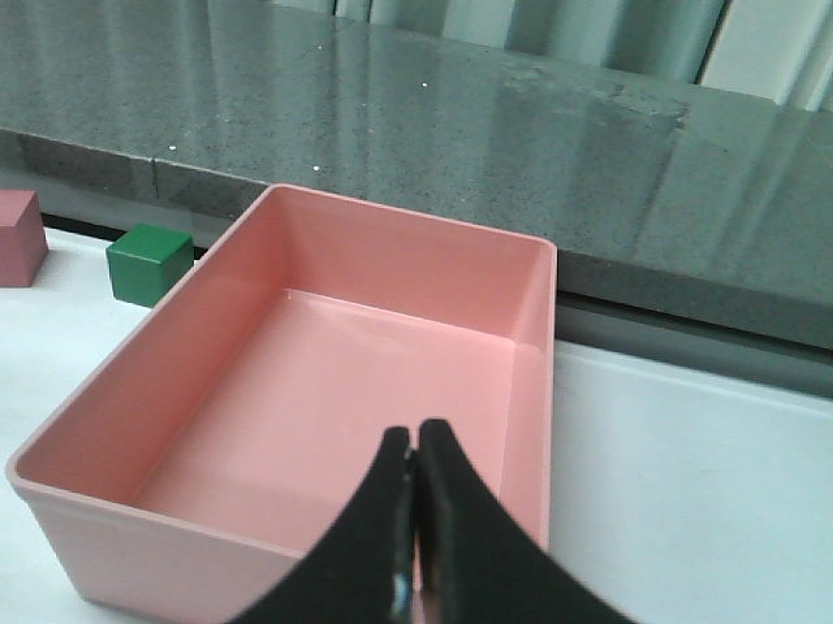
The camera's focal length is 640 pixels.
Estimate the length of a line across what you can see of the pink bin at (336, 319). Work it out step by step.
Actual size ≈ 25.1 cm
Edge pixels: (68, 399), (550, 413)
Apparent size = √((550 − 68)² + (413 − 399)²) = 482 px
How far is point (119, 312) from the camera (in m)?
0.533
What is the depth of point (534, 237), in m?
0.517
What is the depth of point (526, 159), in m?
0.678
